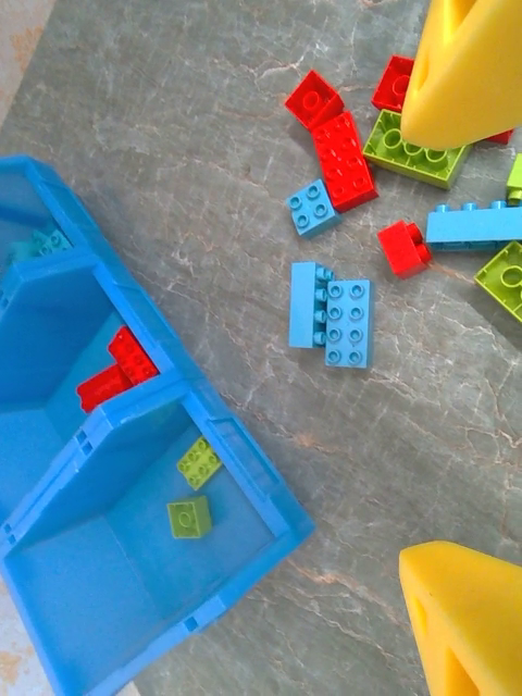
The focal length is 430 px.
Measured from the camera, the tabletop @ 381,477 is 32.5 centimetres away.
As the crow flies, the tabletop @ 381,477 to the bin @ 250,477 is 10.0 centimetres.
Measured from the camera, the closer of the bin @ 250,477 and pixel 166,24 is the bin @ 250,477.
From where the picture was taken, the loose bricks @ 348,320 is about 31.5 centimetres away.
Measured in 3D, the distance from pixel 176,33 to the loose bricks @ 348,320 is 33.5 centimetres.
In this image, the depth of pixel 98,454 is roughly 32.3 centimetres.
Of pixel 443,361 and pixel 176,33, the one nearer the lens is pixel 443,361.
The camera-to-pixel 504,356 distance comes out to 28.3 centimetres.
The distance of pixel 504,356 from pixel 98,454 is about 29.8 centimetres.
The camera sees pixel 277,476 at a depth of 33.5 centimetres.
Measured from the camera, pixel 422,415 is 30.9 centimetres away.
